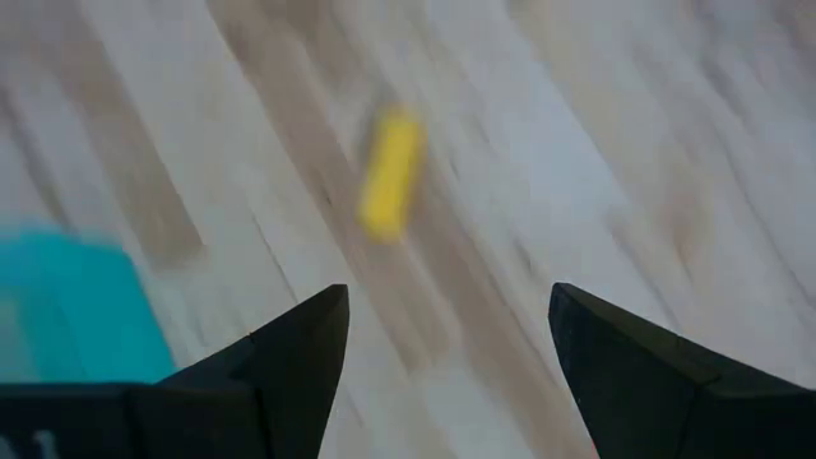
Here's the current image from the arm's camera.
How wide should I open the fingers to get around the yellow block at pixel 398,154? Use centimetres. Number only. 3.2
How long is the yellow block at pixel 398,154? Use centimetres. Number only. 8.6
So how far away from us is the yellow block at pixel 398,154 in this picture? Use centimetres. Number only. 26.1
